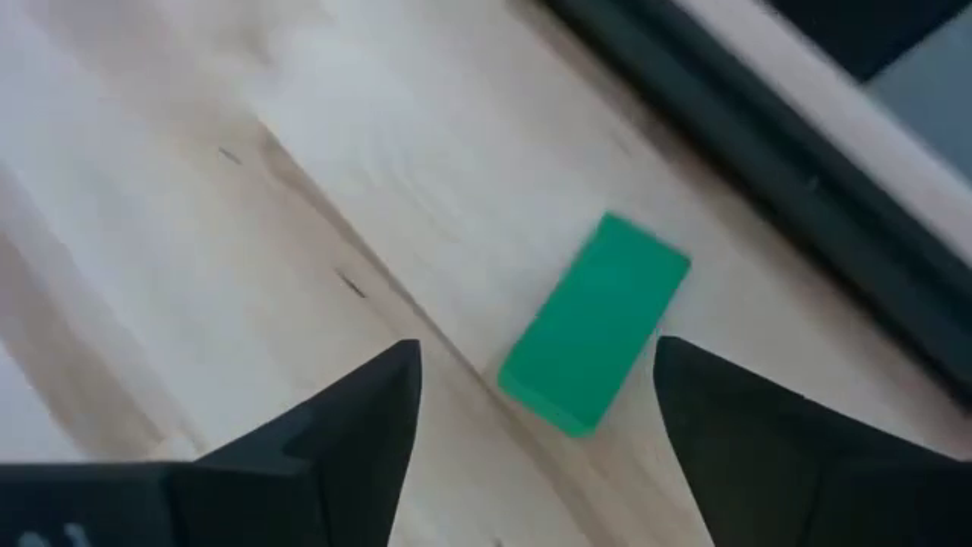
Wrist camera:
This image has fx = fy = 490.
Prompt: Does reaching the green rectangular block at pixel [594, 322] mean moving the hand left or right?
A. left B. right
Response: B.

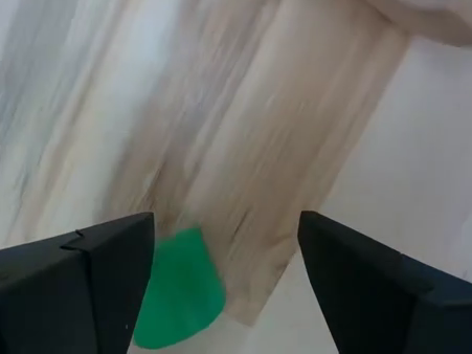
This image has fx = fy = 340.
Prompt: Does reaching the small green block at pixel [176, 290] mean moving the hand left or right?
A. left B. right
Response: A.

